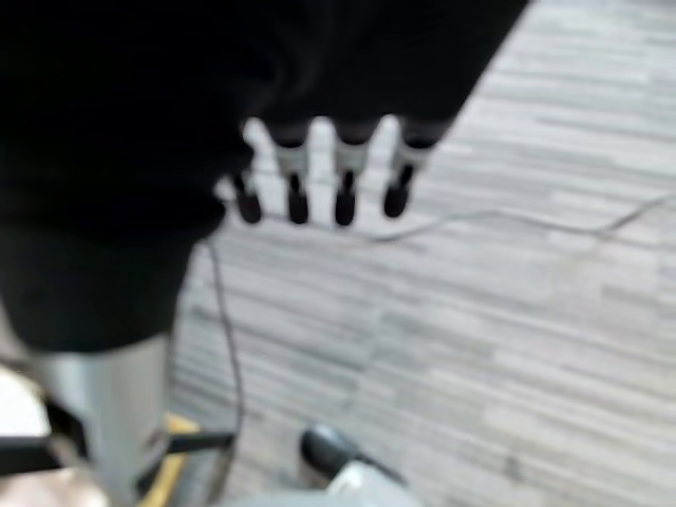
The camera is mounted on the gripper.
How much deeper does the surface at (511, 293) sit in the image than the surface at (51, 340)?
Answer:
58.1 cm
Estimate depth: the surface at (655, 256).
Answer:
67.3 cm
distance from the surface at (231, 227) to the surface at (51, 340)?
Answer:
78.6 cm
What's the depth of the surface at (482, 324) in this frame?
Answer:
66.0 cm
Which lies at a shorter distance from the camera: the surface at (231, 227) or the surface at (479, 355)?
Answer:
The surface at (479, 355)
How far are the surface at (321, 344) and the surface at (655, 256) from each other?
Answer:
70.0 cm
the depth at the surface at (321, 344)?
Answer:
68.6 cm
